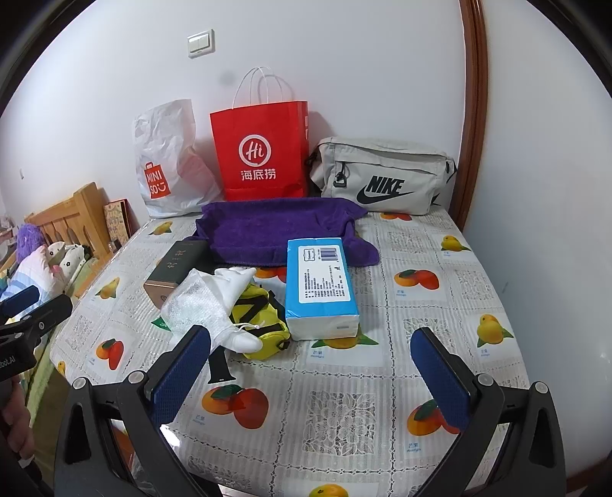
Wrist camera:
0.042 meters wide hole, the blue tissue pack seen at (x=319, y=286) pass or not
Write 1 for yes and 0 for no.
0
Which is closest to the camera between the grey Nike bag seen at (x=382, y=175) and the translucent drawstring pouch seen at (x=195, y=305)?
The translucent drawstring pouch.
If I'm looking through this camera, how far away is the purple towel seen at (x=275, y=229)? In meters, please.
The depth is 0.520 meters.
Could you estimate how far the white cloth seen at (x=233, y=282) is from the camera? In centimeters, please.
It's about 29.4 centimeters away.
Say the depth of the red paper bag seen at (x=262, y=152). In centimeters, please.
It's roughly 53.4 centimeters from the lens.
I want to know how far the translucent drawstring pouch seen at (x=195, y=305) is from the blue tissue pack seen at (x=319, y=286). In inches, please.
That's roughly 6.4 inches.
